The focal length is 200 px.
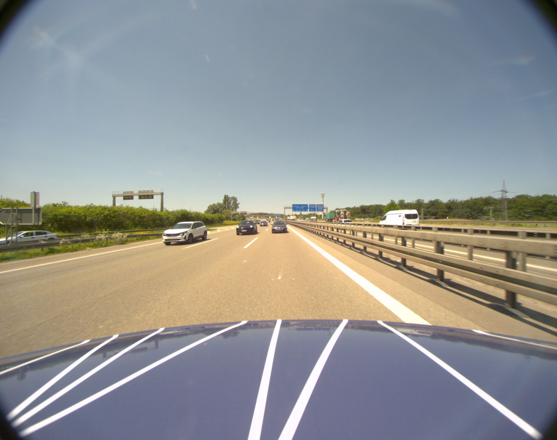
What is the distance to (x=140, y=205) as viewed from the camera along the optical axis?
39.9m

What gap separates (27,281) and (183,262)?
4.34 m

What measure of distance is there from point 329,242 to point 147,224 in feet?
132

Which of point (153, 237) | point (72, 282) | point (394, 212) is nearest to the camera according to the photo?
point (72, 282)

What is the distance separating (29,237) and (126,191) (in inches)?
1875

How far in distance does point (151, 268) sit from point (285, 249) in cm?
633

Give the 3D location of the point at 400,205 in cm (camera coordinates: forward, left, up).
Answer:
(5686, -3521, 473)

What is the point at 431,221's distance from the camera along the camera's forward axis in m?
17.7

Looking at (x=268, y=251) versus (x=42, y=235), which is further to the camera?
(x=42, y=235)

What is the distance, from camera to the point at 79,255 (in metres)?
10.9

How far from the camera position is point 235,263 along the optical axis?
773 cm

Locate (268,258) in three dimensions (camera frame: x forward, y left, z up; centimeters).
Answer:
(849, 47, -158)

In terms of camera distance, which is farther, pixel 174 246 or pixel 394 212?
pixel 394 212

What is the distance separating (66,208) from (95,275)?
32720 mm

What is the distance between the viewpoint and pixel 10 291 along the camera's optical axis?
520cm

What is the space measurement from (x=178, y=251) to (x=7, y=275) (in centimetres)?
579

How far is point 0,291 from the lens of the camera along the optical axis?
5188 mm

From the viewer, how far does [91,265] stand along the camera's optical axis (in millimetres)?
8152

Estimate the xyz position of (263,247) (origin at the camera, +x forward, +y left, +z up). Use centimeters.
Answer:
(1191, 97, -154)

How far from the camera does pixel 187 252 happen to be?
10811mm

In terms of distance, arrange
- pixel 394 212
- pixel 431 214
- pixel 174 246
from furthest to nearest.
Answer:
pixel 394 212, pixel 431 214, pixel 174 246

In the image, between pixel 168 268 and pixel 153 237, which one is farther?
pixel 153 237

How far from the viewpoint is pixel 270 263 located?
24.6 ft
